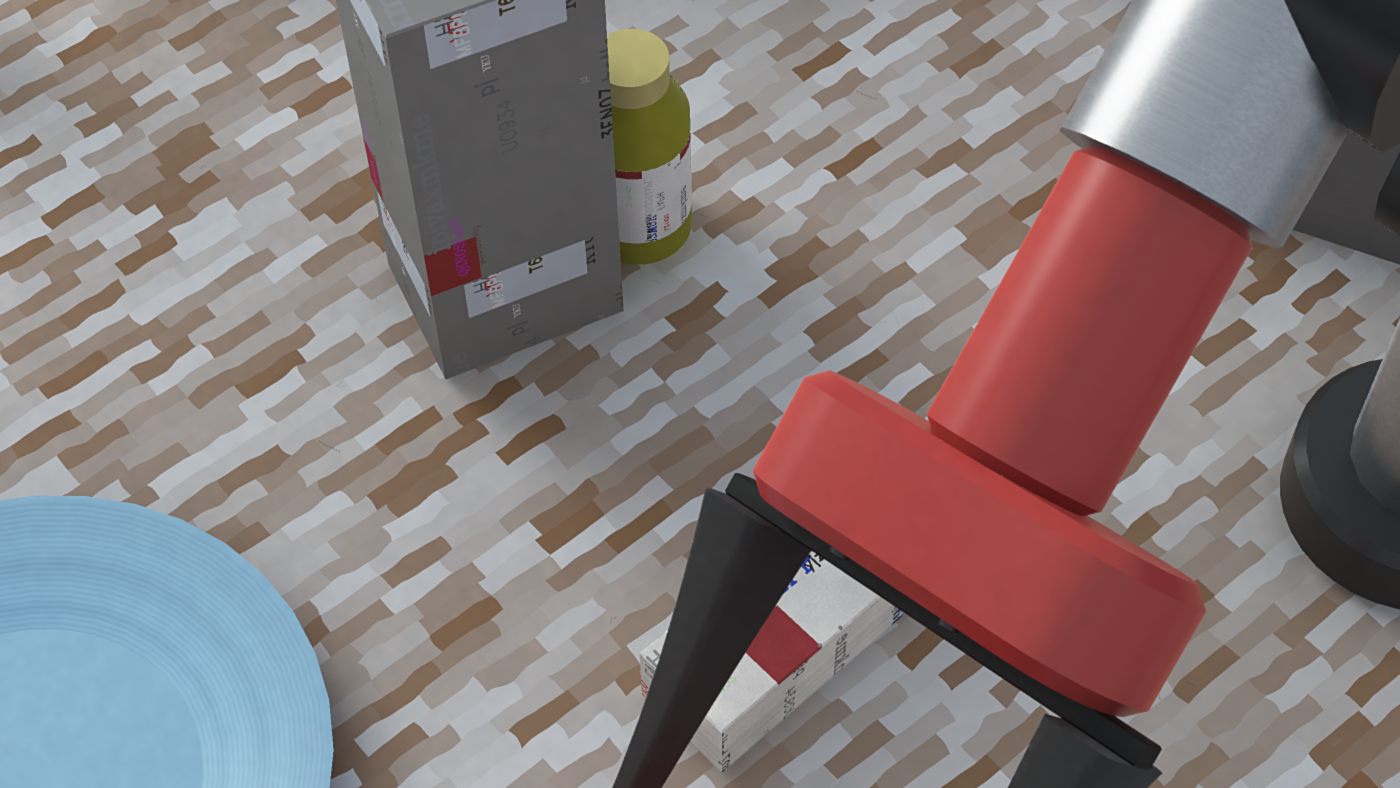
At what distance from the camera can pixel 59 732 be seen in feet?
2.847

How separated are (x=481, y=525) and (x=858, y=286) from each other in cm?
19.0

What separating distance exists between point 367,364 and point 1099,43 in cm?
35.8

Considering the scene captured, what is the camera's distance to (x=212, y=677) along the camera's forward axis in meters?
0.875

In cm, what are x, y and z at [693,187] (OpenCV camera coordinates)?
(-0.3, -8.9, 101.1)

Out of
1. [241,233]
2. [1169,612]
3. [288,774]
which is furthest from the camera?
[241,233]

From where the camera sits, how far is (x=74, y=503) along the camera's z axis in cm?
90.4

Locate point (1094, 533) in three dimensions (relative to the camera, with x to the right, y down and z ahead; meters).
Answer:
(0.085, 0.030, 0.505)

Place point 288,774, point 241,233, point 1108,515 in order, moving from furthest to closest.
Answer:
1. point 241,233
2. point 1108,515
3. point 288,774

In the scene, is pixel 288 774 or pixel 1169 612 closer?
pixel 1169 612

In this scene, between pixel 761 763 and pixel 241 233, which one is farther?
pixel 241 233

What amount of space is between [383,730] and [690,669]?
32.7cm

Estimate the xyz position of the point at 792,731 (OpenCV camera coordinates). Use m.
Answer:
(0.034, 0.125, 0.870)

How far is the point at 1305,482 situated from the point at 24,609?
0.487 m

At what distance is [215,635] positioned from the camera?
2.890 ft

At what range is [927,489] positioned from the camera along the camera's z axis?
52.6cm

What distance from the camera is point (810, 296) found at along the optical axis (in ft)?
3.212

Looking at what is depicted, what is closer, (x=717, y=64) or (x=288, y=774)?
(x=288, y=774)

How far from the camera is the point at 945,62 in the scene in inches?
41.30

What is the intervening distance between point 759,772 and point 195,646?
0.708 ft

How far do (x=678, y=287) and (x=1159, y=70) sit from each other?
481 millimetres

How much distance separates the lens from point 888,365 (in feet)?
3.149

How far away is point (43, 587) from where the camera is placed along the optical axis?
0.895 metres
